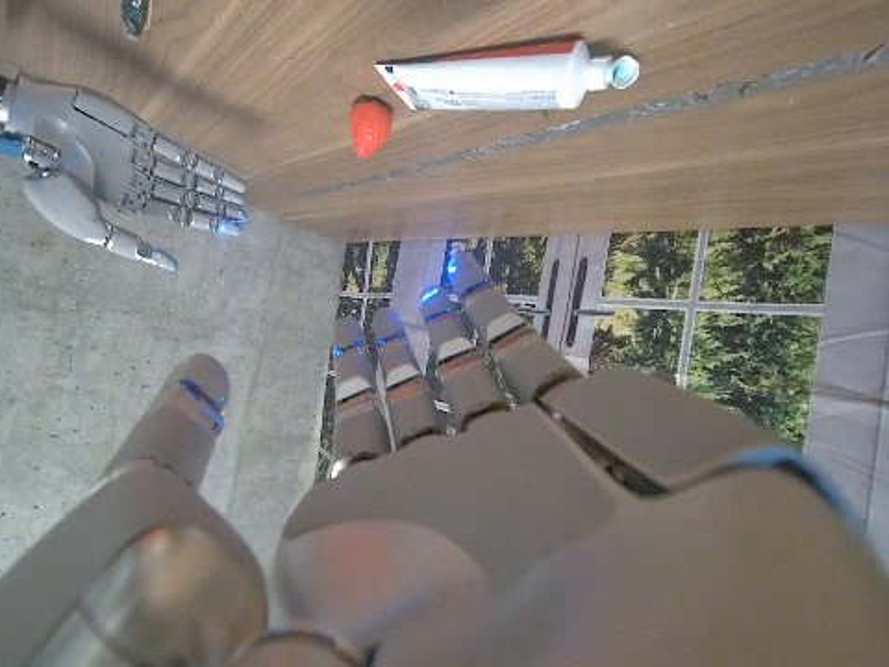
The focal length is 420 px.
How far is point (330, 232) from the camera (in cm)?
100.3
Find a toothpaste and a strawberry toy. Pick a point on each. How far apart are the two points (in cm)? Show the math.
Toothpaste: pixel (500, 80), depth ≈ 29.4 cm
Strawberry toy: pixel (365, 126), depth ≈ 39.8 cm
Difference in the image plane ≈ 10.8 cm
Depth difference = 39.8 - 29.4 = 10.4 cm
Total distance = sqrt(difference in the image plane^2 + depth difference^2) = sqrt(10.8^2 + 10.4^2) = 15.0 cm
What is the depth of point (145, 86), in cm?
49.0
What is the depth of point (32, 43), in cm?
45.4
